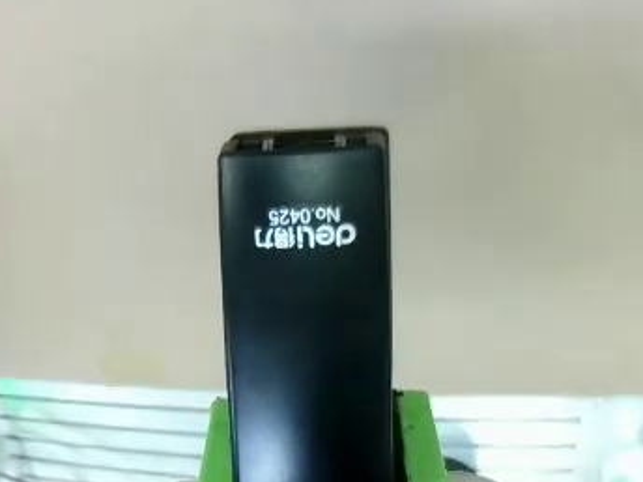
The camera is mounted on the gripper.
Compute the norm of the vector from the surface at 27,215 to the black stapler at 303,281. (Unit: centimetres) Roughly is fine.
31 cm.
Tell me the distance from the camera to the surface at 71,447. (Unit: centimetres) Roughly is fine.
67 cm.
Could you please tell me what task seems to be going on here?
Picking up or moving a stapler
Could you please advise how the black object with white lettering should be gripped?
Firmly, by its long sides
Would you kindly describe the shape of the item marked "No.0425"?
It is long and roughly rectangular, with slightly rounded corners.
